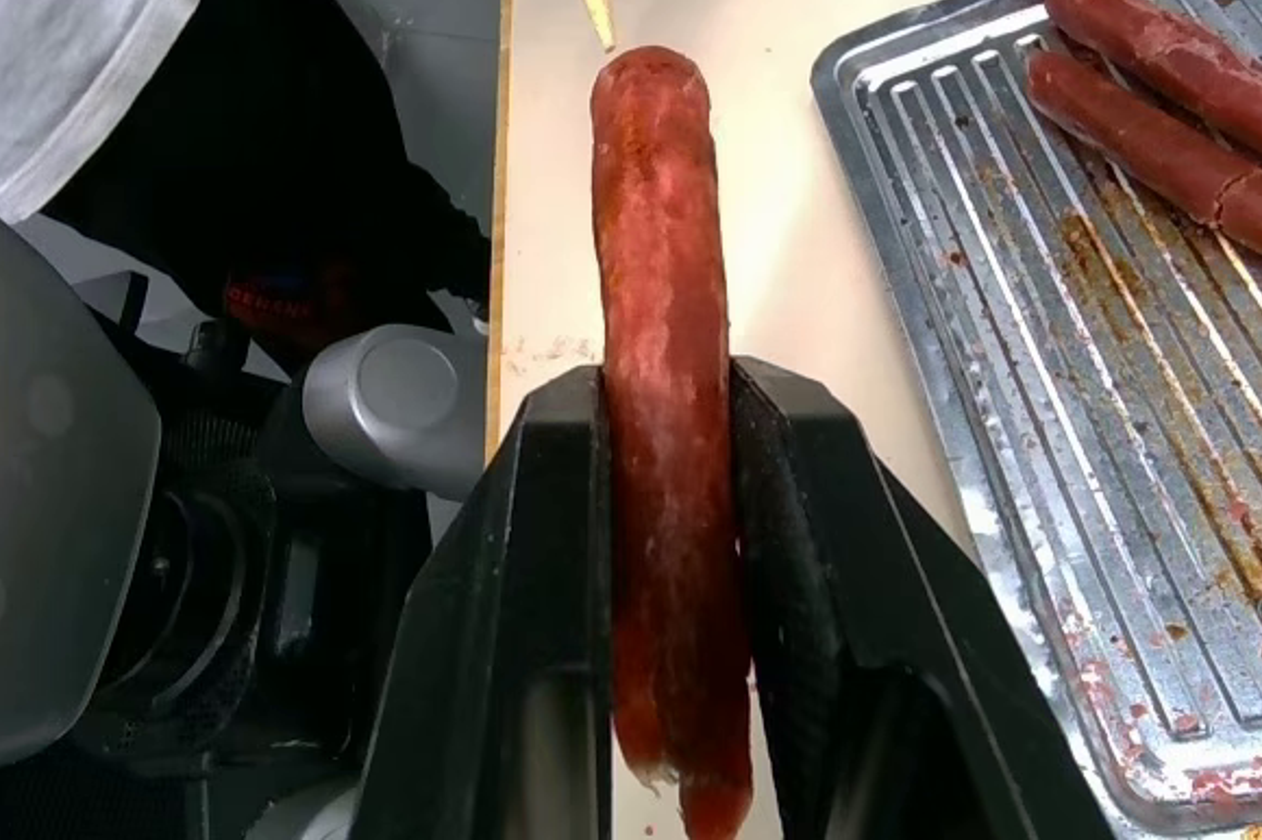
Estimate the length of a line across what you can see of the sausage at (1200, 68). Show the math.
True span: about 1.8 cm
Edges: (1181, 103), (1217, 38)
Apparent span = sqrt((1217 - 1181)^2 + (103 - 38)^2) = 74 px
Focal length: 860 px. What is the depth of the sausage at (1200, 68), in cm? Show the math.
Depth = focal length * true span / apparent span = 860 * 1.8 / 74 = 20.9 cm
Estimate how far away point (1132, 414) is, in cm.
20.1
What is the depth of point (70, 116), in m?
0.498
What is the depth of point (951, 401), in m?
0.216
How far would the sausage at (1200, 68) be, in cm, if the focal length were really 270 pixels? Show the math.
Depth = focal length * true span / apparent span = 270 * 1.8 / 74 = 6.6 cm
